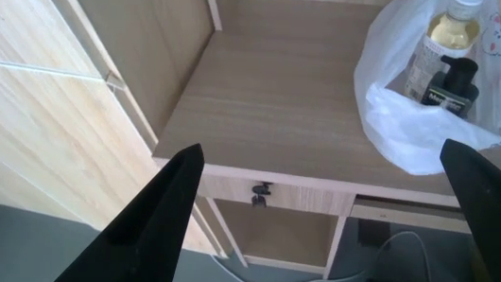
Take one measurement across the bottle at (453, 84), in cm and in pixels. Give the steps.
Actual size ≈ 6.0 cm
Opposite edges: (435, 76), (477, 96)
Size in the image = √((477 − 435)² + (96 − 76)²) = 47 px
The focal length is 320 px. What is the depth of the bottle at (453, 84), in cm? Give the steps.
Depth = focal length × actual size / size in the image = 320 × 6.0 / 47 = 40.9 cm
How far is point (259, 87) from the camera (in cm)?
55.4
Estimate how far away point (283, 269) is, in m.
1.079
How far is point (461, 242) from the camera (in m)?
1.118
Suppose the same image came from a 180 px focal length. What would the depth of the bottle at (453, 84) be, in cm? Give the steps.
Depth = focal length × actual size / size in the image = 180 × 6.0 / 47 = 23.0 cm
